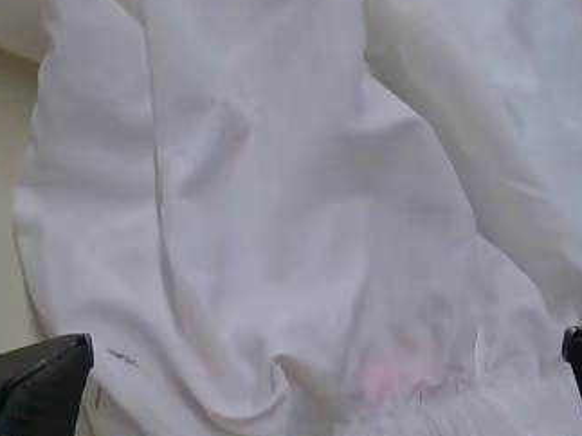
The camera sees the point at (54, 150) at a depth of 8 inches.
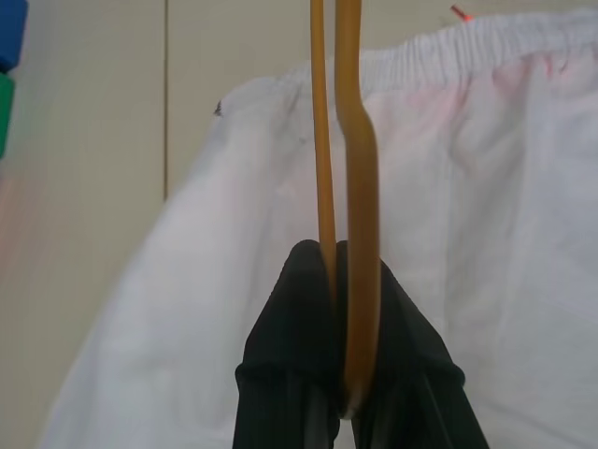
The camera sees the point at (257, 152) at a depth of 9 inches.
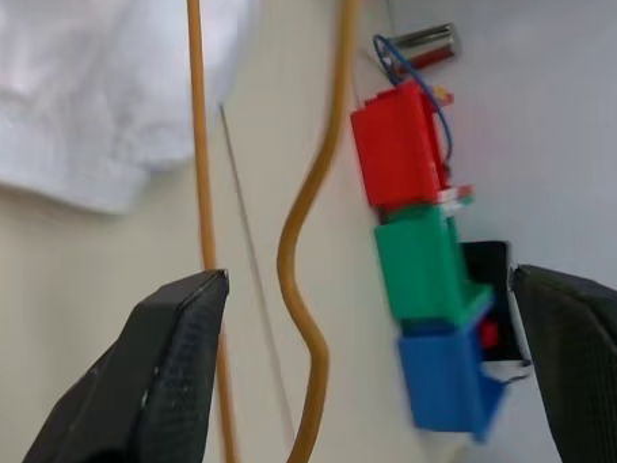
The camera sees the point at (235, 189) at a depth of 14 inches.
